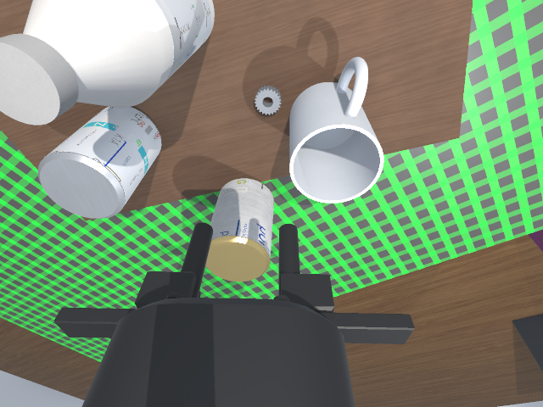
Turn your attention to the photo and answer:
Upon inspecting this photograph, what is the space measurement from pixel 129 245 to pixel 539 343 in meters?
2.74

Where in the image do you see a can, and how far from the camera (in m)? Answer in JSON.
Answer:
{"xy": [242, 231], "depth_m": 0.306}

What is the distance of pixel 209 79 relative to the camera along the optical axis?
0.31 metres

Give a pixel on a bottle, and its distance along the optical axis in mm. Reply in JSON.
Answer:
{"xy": [97, 53], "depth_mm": 129}

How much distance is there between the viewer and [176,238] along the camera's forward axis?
461 mm

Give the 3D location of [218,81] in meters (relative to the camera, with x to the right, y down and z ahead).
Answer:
(-0.054, -0.125, 0.307)

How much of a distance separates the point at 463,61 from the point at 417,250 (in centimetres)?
27.0

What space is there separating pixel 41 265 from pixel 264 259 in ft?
1.47

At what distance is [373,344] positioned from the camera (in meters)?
2.56

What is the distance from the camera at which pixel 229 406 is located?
0.220 feet

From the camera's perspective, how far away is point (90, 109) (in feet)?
1.09

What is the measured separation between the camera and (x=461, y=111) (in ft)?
1.03

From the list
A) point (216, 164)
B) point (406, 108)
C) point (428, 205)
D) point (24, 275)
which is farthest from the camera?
point (24, 275)

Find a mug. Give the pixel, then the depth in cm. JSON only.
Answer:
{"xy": [335, 151], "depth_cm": 33.6}

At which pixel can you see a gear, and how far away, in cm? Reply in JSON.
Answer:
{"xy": [265, 105], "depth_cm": 31.1}

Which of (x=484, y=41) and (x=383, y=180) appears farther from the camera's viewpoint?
(x=383, y=180)

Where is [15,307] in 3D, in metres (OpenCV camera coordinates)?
(-0.529, 0.215, 0.618)

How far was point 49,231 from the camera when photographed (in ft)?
1.52

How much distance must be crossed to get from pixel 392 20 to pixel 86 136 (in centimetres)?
29.1

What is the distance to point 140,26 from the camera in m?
0.14

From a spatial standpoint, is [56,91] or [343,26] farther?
[343,26]
